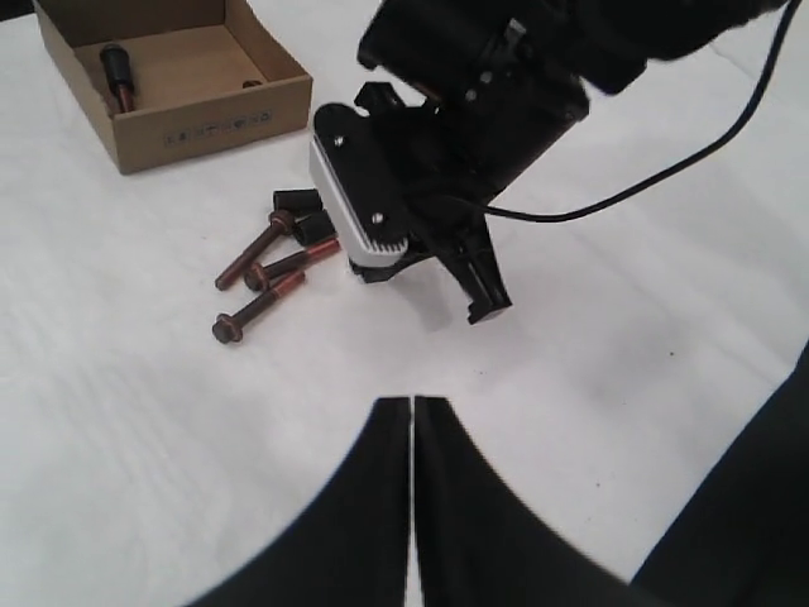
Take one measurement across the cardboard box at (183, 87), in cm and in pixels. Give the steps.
Actual size ≈ 16.8 cm
Opposite edges: (68, 87), (311, 87)
Size in pixels = 311 - 68 = 243 px
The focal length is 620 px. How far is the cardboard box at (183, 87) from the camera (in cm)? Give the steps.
Depth = focal length × actual size / size in pixels = 620 × 16.8 / 243 = 42.9 cm
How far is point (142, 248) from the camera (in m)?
0.398
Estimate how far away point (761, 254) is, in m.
0.544
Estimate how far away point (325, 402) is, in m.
0.369
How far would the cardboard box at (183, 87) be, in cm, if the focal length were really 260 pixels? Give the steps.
Depth = focal length × actual size / size in pixels = 260 × 16.8 / 243 = 18.0 cm
